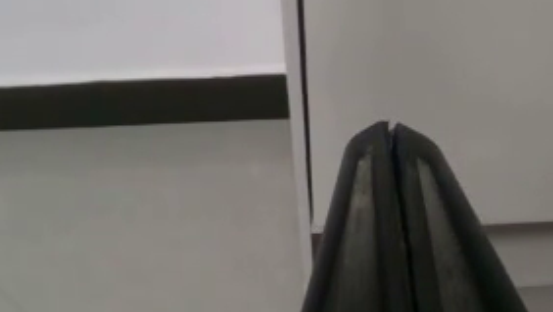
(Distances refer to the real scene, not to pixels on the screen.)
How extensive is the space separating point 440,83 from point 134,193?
1.225 feet

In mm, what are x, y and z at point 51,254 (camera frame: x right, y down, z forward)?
(-208, 92, 605)

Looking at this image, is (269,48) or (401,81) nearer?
(401,81)

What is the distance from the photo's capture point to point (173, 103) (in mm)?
665

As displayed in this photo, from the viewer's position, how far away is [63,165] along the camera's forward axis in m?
0.663

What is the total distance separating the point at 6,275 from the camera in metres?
0.597

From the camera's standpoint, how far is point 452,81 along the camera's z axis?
0.358 metres

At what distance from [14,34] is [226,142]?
22.2cm

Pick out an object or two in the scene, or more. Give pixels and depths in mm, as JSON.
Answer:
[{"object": "floor", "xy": [8, 301], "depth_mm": 581}]

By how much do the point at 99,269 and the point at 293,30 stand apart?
0.359 metres

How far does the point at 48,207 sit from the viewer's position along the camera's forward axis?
2.090 feet

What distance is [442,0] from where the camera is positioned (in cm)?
31.7

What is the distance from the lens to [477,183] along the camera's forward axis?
429 mm

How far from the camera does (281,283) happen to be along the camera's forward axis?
1.878 feet

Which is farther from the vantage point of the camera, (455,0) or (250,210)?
(250,210)

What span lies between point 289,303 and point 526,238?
22.5 cm

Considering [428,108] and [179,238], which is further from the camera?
[179,238]

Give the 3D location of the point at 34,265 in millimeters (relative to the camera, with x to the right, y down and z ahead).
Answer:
(-222, 102, 600)
